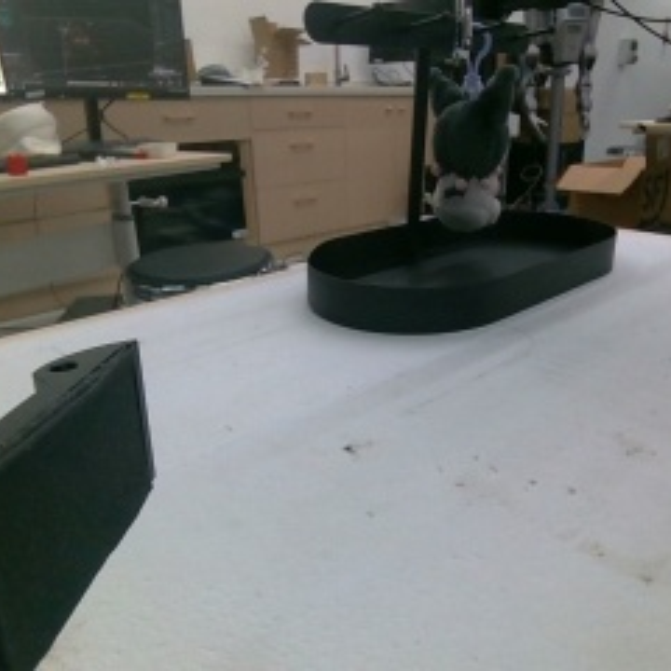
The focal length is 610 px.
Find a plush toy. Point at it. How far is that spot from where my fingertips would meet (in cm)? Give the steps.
Where the fingertips would meet: pixel (429, 374), depth ≈ 11.4 cm
Plush toy: pixel (471, 143), depth ≈ 47.8 cm
Forward = object depth - fingertip depth = 47.8 - 11.4 = 36.4 cm
Right of the fingertips ≈ 6.4 cm
Down from the fingertips ≈ -15.8 cm
Total distance = √(forward² + right² + down²) = √(36.4² + 6.4² + (-15.8)²) = 40.2 cm
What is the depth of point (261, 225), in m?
2.98
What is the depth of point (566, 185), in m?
2.26
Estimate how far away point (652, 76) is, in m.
3.67
